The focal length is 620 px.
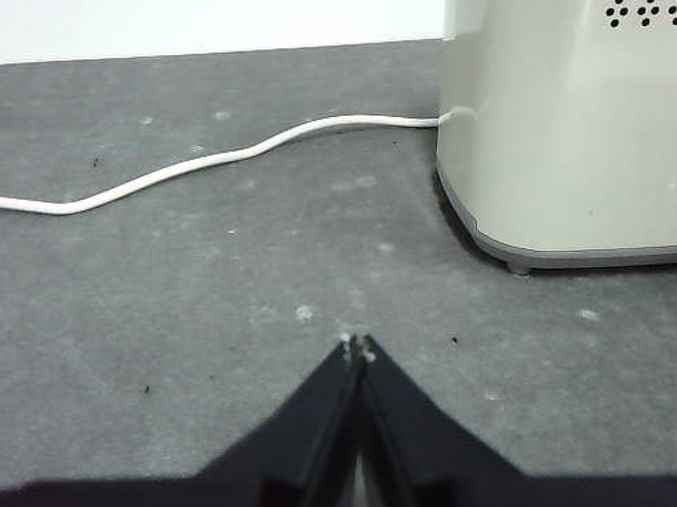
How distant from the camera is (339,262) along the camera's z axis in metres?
0.37

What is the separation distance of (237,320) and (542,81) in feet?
0.63

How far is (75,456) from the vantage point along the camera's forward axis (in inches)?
10.47

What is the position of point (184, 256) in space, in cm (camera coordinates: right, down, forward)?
(-9.3, 0.2, 38.2)

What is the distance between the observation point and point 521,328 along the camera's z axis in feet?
1.04

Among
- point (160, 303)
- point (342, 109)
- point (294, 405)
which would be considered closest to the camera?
point (294, 405)

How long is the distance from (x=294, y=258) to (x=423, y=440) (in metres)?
0.29

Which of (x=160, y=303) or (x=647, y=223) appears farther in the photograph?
(x=160, y=303)

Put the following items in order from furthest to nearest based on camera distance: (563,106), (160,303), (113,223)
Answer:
(113,223), (160,303), (563,106)

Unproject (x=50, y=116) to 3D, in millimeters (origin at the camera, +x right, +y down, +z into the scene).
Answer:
(-263, -126, 580)

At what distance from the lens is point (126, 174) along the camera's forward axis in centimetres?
47.7

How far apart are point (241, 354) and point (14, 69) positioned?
1.829 feet

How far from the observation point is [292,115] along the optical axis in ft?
1.85

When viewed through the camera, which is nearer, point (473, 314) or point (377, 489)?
point (377, 489)

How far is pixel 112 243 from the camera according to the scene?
39.9 cm

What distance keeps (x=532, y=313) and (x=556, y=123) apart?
0.10 m

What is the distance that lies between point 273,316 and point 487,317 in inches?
4.39

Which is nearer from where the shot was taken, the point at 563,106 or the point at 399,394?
the point at 399,394

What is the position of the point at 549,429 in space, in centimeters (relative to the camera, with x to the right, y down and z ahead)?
(8.9, 7.4, 26.4)

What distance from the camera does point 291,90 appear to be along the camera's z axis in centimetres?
61.4

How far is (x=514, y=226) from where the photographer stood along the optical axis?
328 mm

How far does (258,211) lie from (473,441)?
1.140 ft

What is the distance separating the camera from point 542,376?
0.29 m
